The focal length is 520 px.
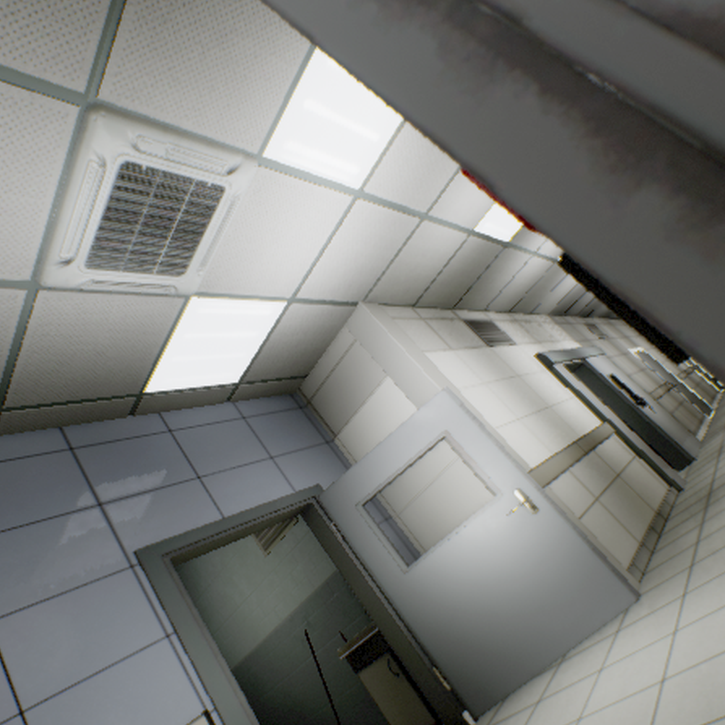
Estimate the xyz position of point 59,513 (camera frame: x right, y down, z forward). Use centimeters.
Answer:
(-193, 96, 309)

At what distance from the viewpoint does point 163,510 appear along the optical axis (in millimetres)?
3553

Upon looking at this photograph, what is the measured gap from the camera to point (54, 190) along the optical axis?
2.38m

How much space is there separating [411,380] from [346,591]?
2.39 m

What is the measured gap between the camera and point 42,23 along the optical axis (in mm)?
1934

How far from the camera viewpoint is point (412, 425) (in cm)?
438

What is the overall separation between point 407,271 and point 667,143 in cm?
477

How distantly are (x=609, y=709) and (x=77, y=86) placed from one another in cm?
372

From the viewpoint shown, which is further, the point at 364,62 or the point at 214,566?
the point at 214,566

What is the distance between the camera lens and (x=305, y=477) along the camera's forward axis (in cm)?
470

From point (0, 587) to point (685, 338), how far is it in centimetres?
332

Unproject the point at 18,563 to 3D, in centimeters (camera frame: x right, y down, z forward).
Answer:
(-196, 115, 274)

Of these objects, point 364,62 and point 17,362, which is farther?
point 17,362

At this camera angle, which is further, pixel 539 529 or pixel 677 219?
pixel 539 529

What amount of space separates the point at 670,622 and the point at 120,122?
3.87 metres

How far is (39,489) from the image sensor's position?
10.3ft

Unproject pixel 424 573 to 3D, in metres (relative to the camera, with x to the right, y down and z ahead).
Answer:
(0.47, 1.68, 4.04)

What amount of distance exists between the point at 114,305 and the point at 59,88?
4.21 feet

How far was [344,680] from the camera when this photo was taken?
5.40 metres

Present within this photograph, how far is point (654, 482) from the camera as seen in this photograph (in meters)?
6.30

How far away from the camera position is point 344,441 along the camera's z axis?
5.30 metres

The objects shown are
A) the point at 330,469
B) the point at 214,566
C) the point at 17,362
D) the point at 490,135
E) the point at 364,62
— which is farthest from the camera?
the point at 214,566

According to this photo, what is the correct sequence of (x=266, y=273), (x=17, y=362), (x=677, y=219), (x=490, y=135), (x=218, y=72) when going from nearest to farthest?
(x=677, y=219), (x=490, y=135), (x=218, y=72), (x=17, y=362), (x=266, y=273)
